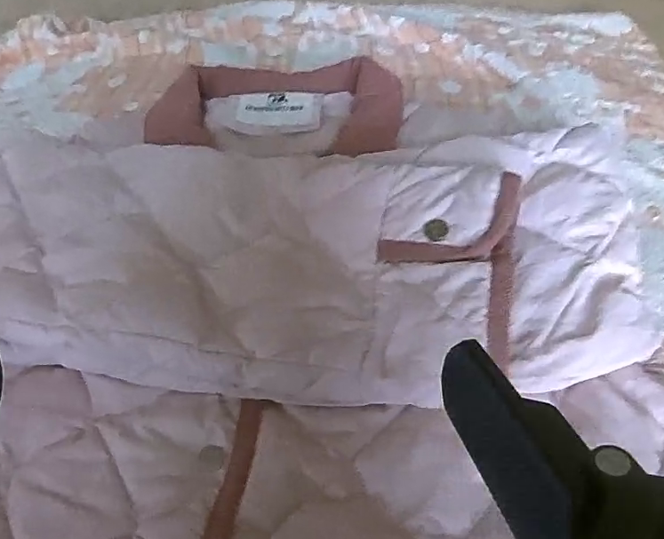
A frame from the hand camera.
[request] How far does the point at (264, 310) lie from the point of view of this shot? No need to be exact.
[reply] 29 centimetres
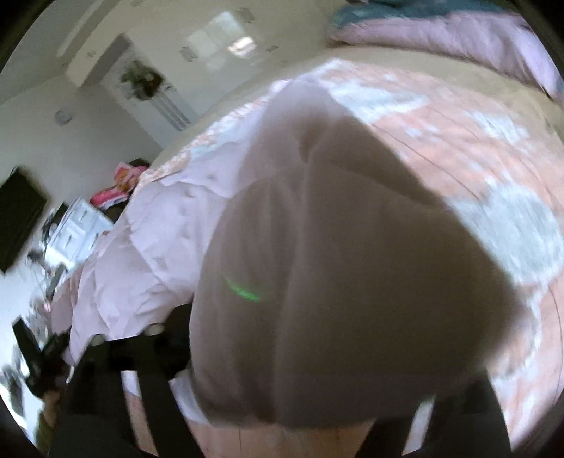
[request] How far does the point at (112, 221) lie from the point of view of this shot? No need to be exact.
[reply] 141 centimetres
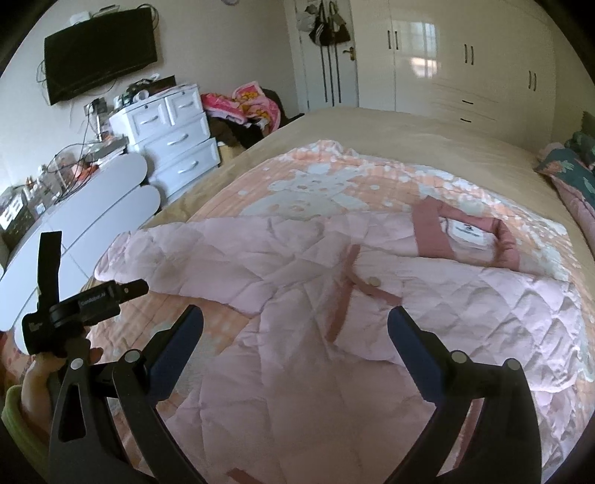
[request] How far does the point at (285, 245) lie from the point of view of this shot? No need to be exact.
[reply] 35 centimetres
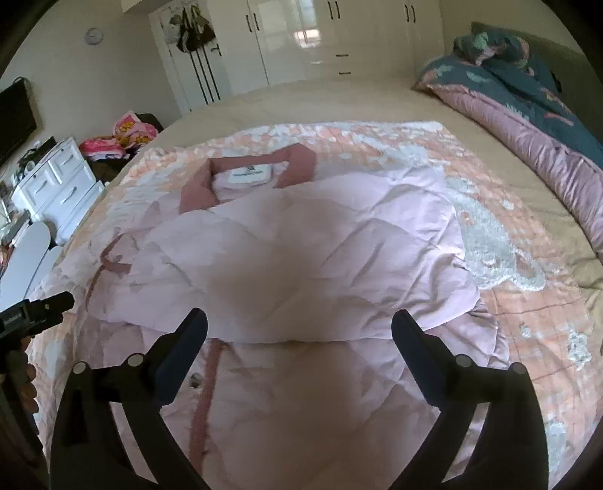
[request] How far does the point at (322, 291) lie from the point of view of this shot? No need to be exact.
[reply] 18 centimetres
